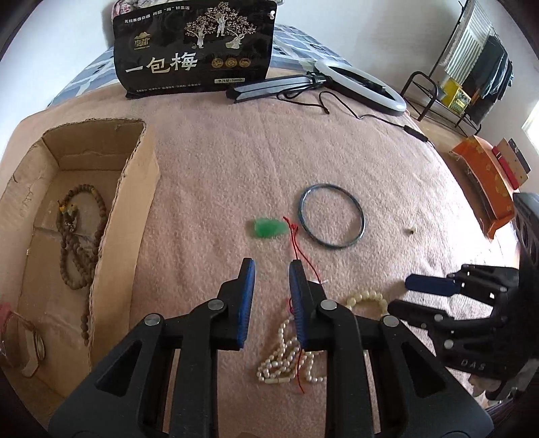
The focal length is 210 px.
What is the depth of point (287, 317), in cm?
13.8
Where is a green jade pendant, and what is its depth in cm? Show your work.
Location: (269, 229)
Endpoints: (253, 227), (288, 228)
Size in the image = √((288 - 253)² + (228 - 227)²) = 35 px
Actual size ≈ 3.0 cm
Distance from the camera = focal length × actual size / size in the image = 210 × 3.0 / 35 = 18.0 cm
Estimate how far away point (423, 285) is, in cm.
14.8
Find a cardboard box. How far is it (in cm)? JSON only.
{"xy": [131, 188], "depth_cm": 11.2}
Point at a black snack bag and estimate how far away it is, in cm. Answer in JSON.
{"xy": [193, 51], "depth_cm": 21.1}
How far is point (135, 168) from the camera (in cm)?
11.5
